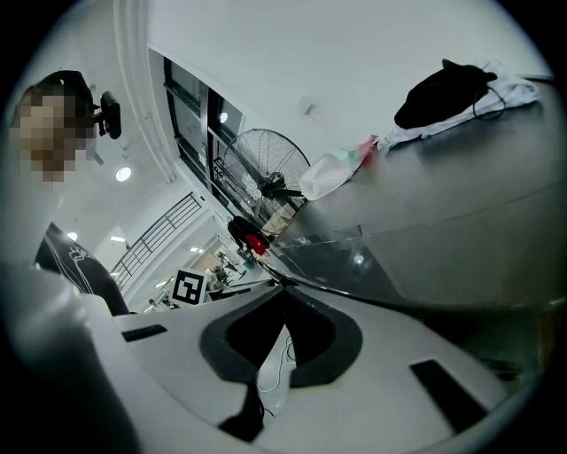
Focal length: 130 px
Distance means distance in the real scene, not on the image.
The direct distance between pixel (209, 267) and pixel (323, 118) works out to 549 cm.
The camera is separated from pixel (185, 205) by 452 cm.
The range from the camera to pixel (323, 118) is 64 cm.
The 3D distance between pixel (181, 114) and pixel (322, 126) comes to 376 cm.
The nearer to the camera, of pixel (209, 267) and pixel (181, 114), is pixel (181, 114).
